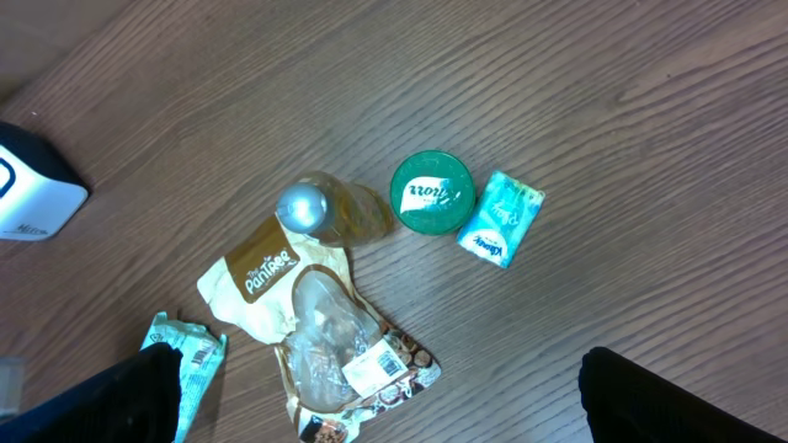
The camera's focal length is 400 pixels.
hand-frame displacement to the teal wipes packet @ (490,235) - right 0.086 m, down 0.087 m, forward 0.243 m
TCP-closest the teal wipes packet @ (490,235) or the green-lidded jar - the green-lidded jar
